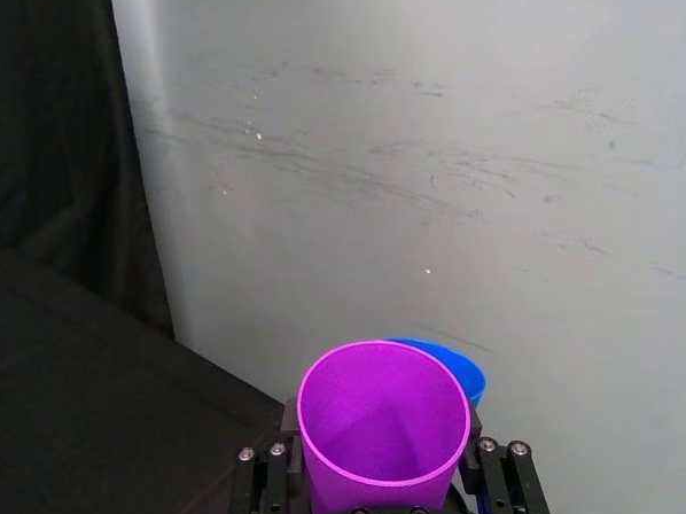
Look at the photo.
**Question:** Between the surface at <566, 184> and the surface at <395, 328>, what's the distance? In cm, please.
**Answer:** 32.8 cm

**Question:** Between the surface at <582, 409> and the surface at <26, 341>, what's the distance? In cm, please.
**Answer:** 67.5 cm

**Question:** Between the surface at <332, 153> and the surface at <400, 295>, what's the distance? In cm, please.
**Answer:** 23.5 cm

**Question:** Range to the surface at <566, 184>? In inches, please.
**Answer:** 20.0 in

